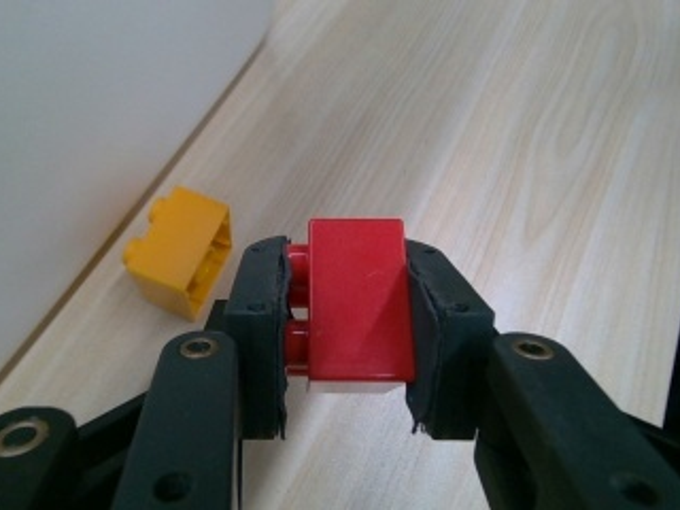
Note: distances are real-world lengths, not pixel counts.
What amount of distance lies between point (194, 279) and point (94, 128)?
4.9cm

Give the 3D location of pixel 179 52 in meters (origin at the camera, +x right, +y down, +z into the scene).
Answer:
(-0.048, -0.061, 0.135)

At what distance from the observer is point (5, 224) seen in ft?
0.327

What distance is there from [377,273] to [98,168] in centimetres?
8.6

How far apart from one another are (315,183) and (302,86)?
0.168ft

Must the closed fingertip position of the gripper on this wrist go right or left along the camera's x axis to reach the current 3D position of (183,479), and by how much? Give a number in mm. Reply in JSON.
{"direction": "left", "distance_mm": 16}

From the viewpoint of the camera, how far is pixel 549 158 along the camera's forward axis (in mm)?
214

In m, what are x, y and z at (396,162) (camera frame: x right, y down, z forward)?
(0.023, -0.039, 0.198)

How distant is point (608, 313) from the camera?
7.35 inches

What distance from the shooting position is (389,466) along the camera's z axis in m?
0.150

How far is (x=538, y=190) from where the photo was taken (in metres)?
0.205

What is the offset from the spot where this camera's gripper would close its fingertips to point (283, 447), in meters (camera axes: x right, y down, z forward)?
(-0.018, 0.054, 0.032)

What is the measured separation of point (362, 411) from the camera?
15.5cm

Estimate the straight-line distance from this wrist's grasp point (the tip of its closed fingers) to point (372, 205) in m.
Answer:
0.080

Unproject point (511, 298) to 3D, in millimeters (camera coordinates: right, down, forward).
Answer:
(65, 17, 182)

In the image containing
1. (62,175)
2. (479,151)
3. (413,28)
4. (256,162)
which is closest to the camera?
(62,175)

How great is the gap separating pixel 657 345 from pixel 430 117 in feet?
0.420

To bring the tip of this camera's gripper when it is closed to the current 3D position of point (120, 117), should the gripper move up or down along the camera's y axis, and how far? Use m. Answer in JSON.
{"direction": "up", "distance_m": 0.045}

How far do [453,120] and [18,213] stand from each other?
0.176 metres

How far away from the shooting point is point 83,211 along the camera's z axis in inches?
5.06

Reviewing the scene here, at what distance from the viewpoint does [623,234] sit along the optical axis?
0.203 m

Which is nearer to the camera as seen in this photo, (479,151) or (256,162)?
(256,162)

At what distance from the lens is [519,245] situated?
192 millimetres

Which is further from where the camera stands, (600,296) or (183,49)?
(600,296)

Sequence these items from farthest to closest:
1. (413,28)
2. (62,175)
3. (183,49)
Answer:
(413,28)
(183,49)
(62,175)

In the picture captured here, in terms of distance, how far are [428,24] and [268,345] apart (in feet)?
0.707
